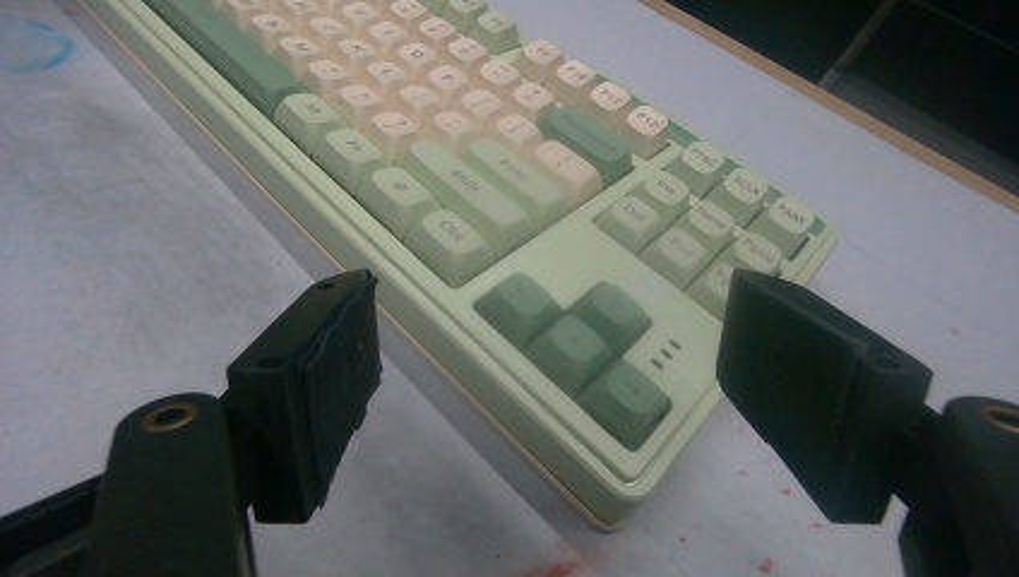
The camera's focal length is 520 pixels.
Prompt: What's the minimum gripper opening that fits around the Ctrl key at pixel (443, 241), in m? A rough figure will do. Answer in a sentence.
Response: I'd put it at 0.02 metres.

Prompt: Checking: how far is the keyboard at pixel (553, 222) from my camera right now, in m? A rough figure will do. Answer in a sentence.
Response: It's 0.17 metres away.

Prompt: need distance the keyboard at pixel (553, 222) to the Ctrl key at pixel (443, 241)
Give it in m. A rough figure will do. Answer in a sentence.
Response: They're about 0.04 metres apart.

